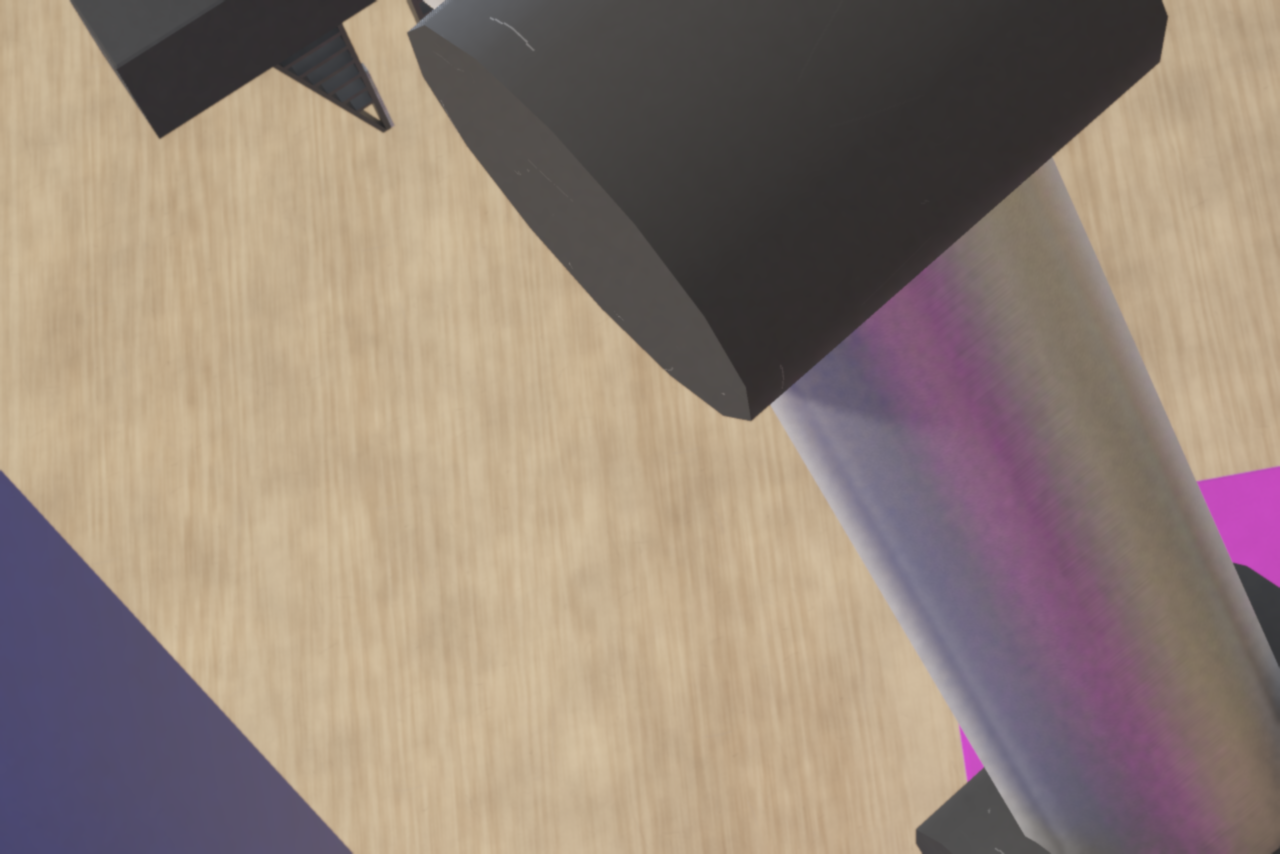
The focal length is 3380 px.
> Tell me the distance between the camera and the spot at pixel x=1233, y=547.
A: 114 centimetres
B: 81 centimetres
A
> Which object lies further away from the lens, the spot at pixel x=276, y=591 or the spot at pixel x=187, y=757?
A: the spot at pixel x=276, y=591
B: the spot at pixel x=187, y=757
A
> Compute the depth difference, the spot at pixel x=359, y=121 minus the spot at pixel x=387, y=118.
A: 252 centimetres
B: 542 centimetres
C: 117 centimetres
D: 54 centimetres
C
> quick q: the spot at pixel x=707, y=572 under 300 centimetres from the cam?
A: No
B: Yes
B
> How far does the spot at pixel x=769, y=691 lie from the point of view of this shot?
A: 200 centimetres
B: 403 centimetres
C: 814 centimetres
A
